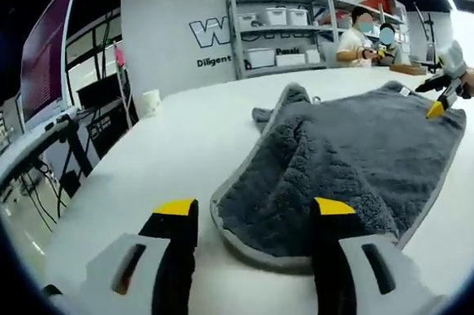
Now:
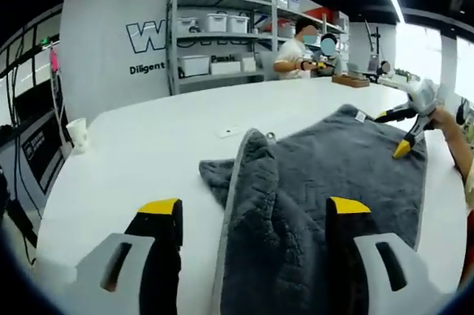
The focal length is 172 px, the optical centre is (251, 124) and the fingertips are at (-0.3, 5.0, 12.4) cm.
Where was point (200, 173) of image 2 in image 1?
[252, 115]
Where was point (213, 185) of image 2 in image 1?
[260, 121]
